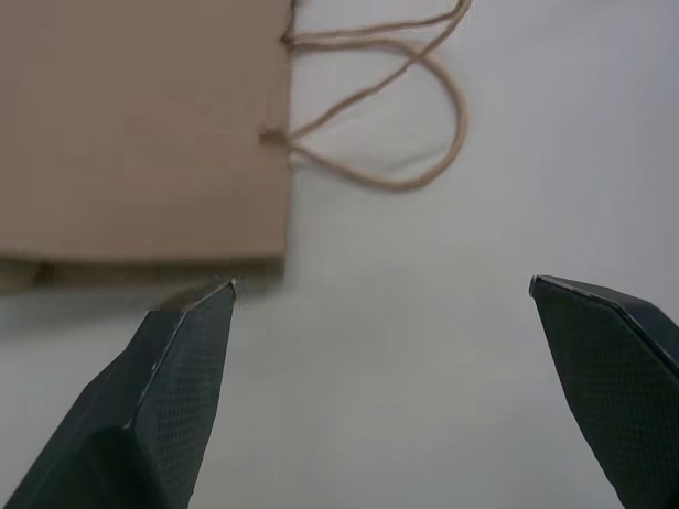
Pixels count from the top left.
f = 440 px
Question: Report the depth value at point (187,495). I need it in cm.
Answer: About 7.0 centimeters

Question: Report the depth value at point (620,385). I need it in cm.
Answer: About 7.2 centimeters

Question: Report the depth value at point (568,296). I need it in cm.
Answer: About 8.6 centimeters

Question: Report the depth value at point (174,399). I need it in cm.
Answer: About 6.5 centimeters

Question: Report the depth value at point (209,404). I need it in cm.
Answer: About 8.1 centimeters

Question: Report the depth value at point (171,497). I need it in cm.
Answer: About 6.4 centimeters

